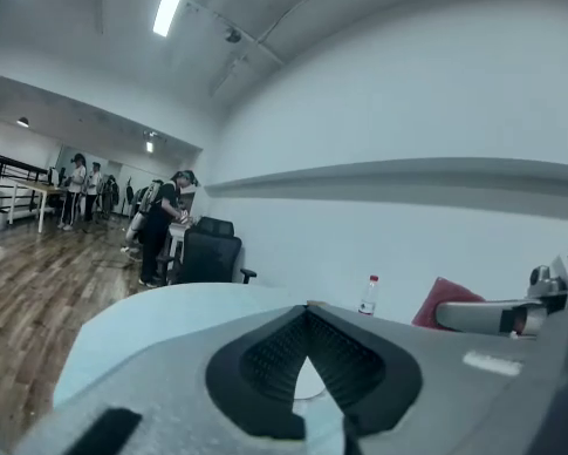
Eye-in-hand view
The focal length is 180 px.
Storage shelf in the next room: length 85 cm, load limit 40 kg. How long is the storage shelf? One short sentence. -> The storage shelf is 85 cm long.
The point at x=273, y=236 closer than the point at x=347, y=206? -> No.
closer to camera: the point at x=183, y=114 or the point at x=308, y=174? -> The point at x=308, y=174.
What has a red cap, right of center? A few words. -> A clear plastic bottle
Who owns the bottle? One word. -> Unknown
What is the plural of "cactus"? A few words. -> Cacti or cactuses
So which is further, the point at x=168, y=106 or the point at x=276, y=284? -> The point at x=168, y=106.
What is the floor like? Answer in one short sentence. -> The floor has brown wood-look planks.
does the black office chair at x=209, y=255 sit closer to the lens than the point at x=444, y=290 does -> No.
